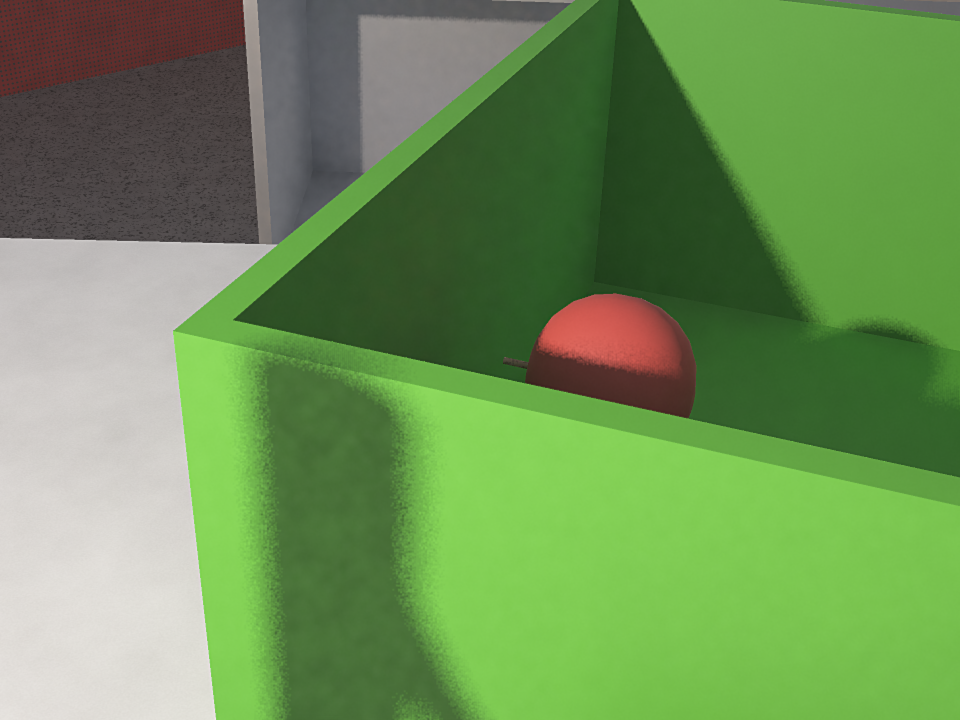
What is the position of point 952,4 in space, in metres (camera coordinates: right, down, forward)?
(0.442, -0.332, 1.145)

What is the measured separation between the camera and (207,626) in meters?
0.342

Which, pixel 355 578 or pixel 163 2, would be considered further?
pixel 163 2

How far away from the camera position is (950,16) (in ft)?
1.870

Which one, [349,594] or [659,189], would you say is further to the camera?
[659,189]

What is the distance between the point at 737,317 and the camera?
662 millimetres

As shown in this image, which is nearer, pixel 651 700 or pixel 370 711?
pixel 651 700

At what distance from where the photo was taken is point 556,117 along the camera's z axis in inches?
21.50

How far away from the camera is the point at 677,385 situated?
1.318ft

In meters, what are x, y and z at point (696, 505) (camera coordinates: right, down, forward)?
(0.047, 0.032, 0.265)

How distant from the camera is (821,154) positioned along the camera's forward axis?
2.015 feet

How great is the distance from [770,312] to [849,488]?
0.426 m

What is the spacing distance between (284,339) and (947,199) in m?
0.423

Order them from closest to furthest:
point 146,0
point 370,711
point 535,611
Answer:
point 535,611
point 370,711
point 146,0

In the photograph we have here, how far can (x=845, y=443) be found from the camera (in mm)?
560

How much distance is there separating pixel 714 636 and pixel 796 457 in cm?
5.1

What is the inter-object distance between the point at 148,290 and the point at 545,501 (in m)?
0.447

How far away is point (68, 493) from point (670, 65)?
354mm

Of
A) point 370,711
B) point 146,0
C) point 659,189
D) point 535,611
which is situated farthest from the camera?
point 146,0

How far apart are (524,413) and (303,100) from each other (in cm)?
126.1

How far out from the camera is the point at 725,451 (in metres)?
0.257

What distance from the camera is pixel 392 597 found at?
0.311m

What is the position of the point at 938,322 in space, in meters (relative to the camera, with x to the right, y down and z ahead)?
(0.238, -0.019, 0.635)
